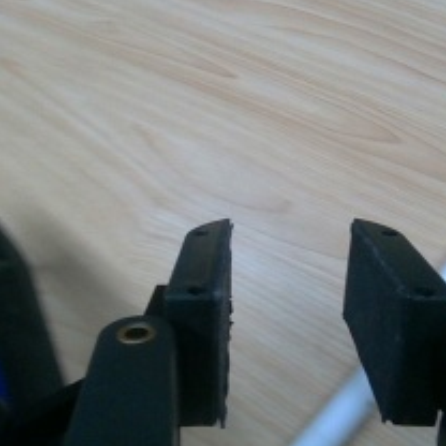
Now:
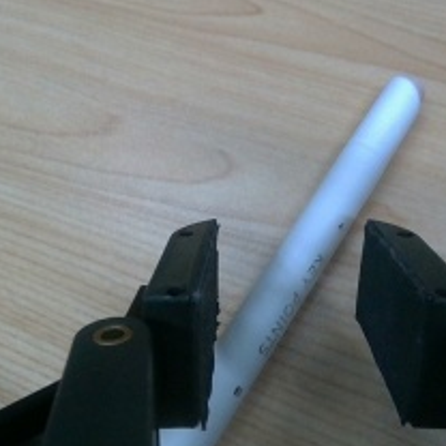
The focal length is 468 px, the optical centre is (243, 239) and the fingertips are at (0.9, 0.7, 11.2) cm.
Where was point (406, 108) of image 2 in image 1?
out of view
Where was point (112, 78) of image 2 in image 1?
[288, 173]
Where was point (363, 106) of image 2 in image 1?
out of view
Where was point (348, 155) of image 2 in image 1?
out of view
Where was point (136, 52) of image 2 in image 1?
[306, 157]
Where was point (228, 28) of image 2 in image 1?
[374, 150]
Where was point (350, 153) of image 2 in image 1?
out of view
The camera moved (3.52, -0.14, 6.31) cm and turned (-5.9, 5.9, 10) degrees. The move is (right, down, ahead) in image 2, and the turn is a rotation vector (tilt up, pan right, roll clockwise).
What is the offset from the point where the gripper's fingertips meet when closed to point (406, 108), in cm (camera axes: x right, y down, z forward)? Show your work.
Match in image 1: out of view, so can't triangulate
Depth ~ 13.4 cm
Right of the camera = (x - centre x) * depth / focal length = (406 - 243) * 13.4 / 468 = 4.7 cm
Down from the camera = (y - centre y) * depth / focal length = (108 - 239) * 13.4 / 468 = -3.8 cm
From the fingertips = (right, down, depth) - fingertips = (4.7, -3.8, 13.4) - (0.9, 0.7, 11.2) = (3.8, -4.5, 2.2) cm
Would the fingertips close on that exact spot? no
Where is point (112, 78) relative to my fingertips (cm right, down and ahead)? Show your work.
Match in image 1: (288, 173)
Lens distortion: small
Without the rotation = (288, 173) rotated by (5.9, -5.9, -10) degrees = (224, 121)
Parallax in x = 224 - 112 = 112 px
Pixels from centre = 224 - 243 = -19 px
Depth = (focal length * move right - pixels from centre * move ahead) / parallax = (468 * 3.52 - (-19) * 6.31) / 112 = (1647.36 - (-119.89)) / 112 = 1767.25 / 112 = 15.8 cm
Right of the camera = (x - centre x) * depth / focal length = (112 - 243) * 15.8 / 468 = -4.4 cm
Down from the camera = (y - centre y) * depth / focal length = (78 - 239) * 15.8 / 468 = -5.4 cm
From the fingertips = (right, down, depth) - fingertips = (-4.4, -5.4, 15.8) - (0.9, 0.7, 11.2) = (-5.3, -6.1, 4.6) cm
Would the fingertips close on that exact spot? no
